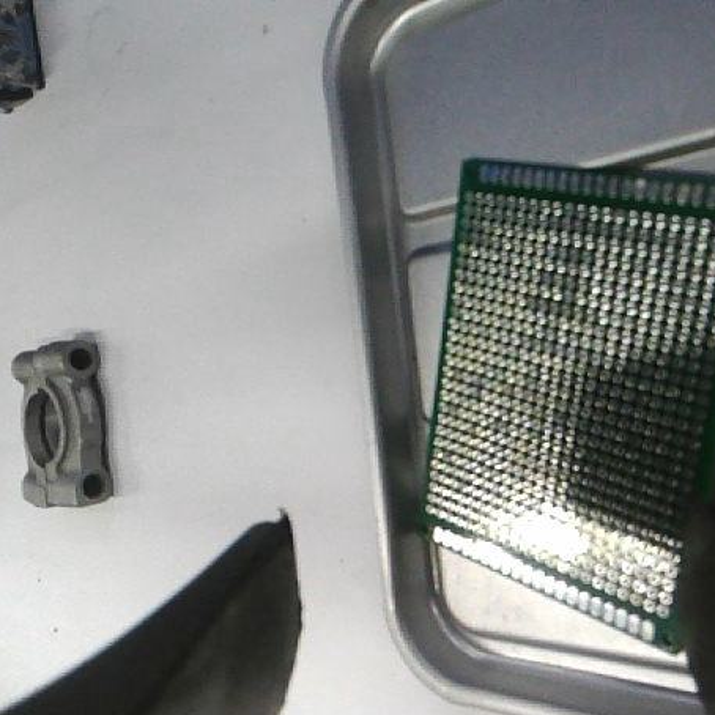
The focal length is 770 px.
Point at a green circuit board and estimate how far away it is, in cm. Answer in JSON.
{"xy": [600, 284], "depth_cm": 13.6}
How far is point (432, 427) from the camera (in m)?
0.161
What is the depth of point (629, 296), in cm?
13.3
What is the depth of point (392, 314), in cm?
16.5
